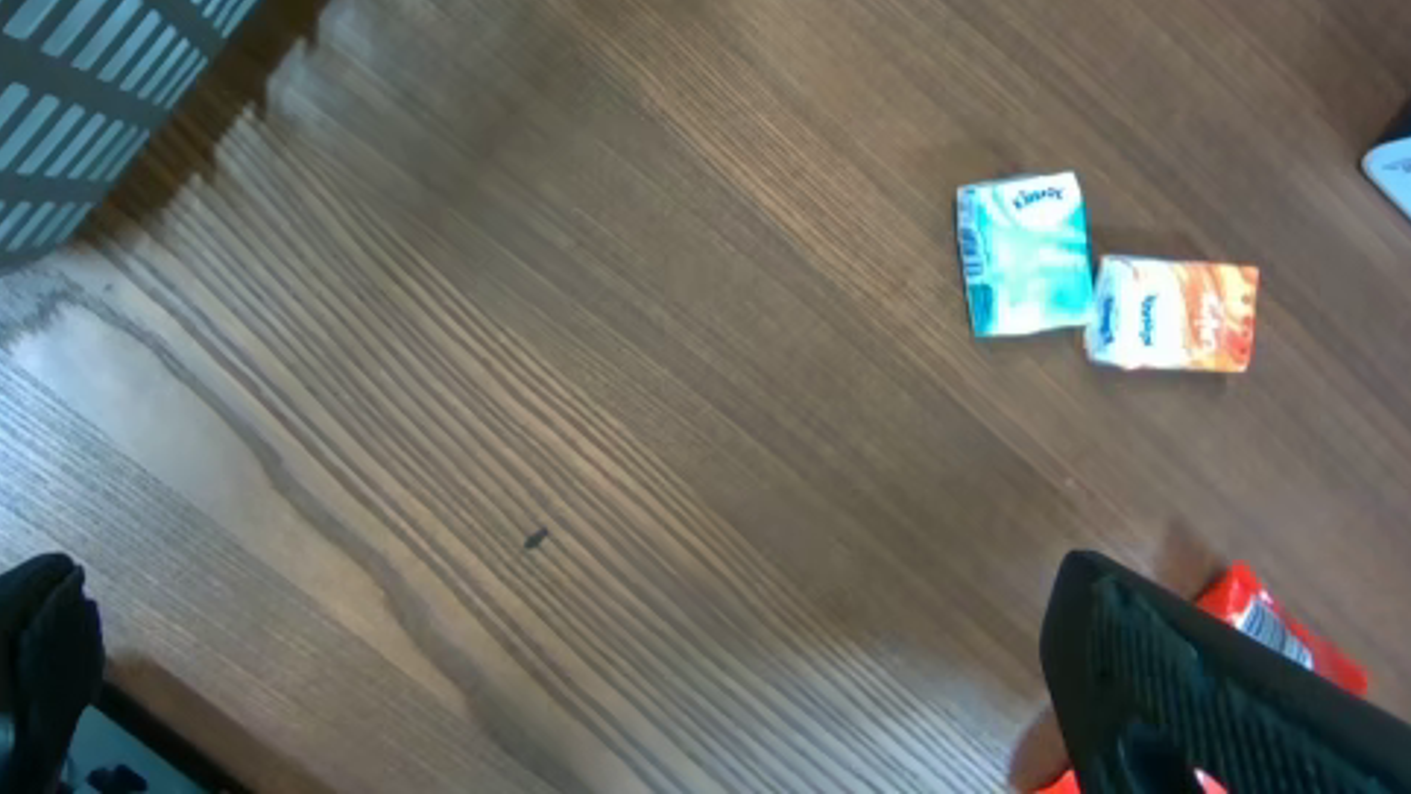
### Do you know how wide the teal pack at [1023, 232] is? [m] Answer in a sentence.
I'd say 0.055 meters.

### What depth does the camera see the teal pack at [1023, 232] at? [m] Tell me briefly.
About 0.438 meters.

